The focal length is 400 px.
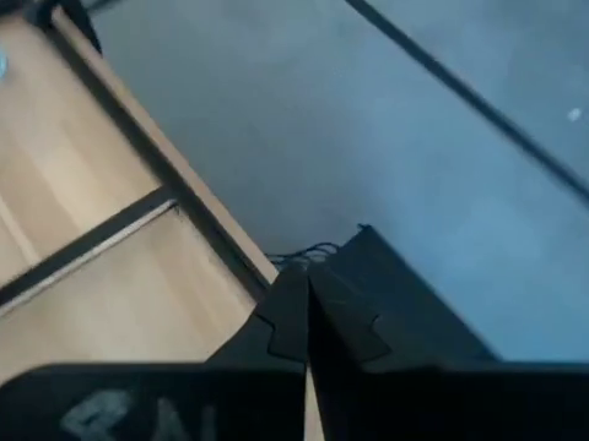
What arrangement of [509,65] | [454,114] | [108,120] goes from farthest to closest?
[509,65], [454,114], [108,120]

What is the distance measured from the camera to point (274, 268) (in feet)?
1.305

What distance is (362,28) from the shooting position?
5.541 feet

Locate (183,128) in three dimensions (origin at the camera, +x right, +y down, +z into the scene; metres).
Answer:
(-0.409, -0.340, 1.427)

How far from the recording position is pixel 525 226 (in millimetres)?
1437

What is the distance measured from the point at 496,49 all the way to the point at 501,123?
0.371 m

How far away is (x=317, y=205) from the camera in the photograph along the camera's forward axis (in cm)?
137.1

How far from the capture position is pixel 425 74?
64.31 inches

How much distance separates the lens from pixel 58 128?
447 mm

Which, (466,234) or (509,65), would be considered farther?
(509,65)

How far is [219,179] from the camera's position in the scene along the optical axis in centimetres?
136.6

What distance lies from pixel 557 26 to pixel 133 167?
2.070 metres

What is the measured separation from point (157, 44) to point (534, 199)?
155.1 cm

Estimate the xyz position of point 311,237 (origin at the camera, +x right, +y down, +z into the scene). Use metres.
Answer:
(0.052, 0.055, 1.326)

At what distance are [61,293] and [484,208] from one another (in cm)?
145.0

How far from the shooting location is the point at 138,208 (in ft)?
0.785

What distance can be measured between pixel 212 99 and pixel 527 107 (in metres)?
1.238

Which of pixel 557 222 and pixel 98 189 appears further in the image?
pixel 557 222

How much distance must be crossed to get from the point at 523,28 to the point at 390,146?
902 millimetres

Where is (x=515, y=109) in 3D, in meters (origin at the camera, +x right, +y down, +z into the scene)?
(0.870, -0.438, 1.616)

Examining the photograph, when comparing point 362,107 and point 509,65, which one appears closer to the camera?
point 362,107

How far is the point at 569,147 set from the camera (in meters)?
1.579

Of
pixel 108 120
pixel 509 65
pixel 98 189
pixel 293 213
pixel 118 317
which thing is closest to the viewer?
pixel 118 317
